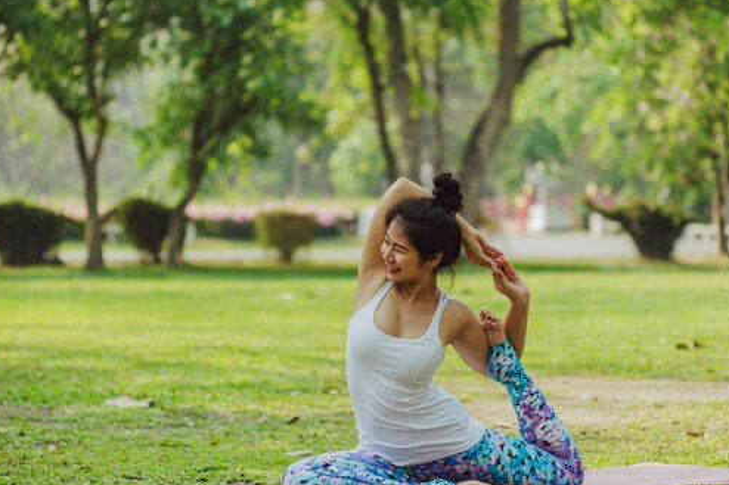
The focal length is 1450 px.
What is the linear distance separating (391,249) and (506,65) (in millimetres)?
22052

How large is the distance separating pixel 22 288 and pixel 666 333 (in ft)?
34.4

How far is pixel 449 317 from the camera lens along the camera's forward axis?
594cm

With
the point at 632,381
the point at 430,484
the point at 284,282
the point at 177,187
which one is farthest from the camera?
the point at 177,187

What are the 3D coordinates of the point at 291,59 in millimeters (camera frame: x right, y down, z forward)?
(-1299, -3257, 25925)

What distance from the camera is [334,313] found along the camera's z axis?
16.6 meters

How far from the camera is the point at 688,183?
29.4 meters

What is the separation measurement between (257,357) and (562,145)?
52852 mm

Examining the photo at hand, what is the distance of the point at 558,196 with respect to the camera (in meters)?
60.3

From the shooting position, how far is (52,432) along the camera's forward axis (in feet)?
26.5

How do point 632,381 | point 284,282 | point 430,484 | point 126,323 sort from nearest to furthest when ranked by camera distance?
point 430,484 → point 632,381 → point 126,323 → point 284,282

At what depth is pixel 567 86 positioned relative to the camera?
179 ft

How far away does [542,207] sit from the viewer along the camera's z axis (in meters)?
54.2

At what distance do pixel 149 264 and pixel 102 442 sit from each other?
2153 centimetres

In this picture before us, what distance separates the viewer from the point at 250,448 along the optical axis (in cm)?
757

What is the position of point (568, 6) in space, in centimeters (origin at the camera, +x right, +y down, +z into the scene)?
(397, -459, 2818)

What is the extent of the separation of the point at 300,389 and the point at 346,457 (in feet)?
13.5

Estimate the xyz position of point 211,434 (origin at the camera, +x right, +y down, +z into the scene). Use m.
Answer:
(-0.85, 1.07, 8.13)

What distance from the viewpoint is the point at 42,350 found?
1273 centimetres

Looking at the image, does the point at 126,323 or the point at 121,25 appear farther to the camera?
the point at 121,25

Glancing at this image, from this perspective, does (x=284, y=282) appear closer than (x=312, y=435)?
No

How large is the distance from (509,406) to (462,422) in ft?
11.0

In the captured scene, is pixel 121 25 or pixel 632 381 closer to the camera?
pixel 632 381
